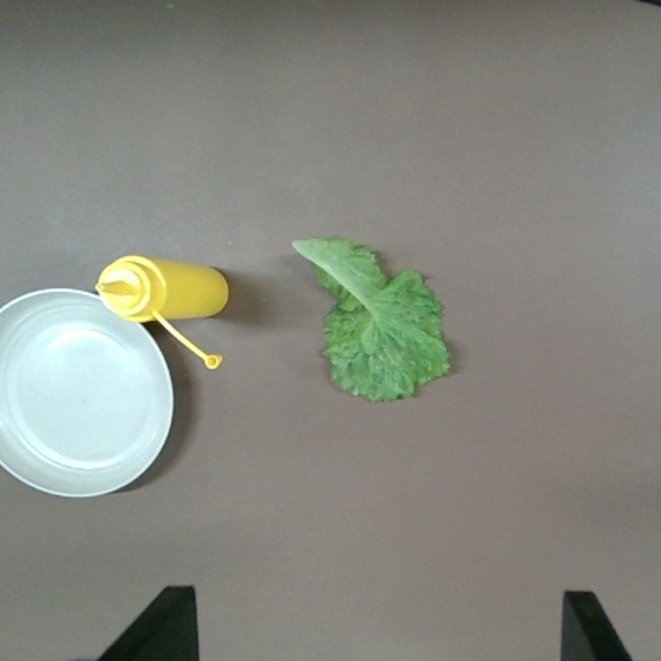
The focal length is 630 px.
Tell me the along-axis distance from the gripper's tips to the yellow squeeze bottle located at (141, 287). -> 11.3 inches
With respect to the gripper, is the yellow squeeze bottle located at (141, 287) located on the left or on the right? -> left
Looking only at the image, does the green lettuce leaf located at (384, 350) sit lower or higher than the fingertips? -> higher
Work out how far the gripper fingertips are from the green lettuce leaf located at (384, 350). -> 16.4 inches
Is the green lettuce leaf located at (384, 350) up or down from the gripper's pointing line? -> up
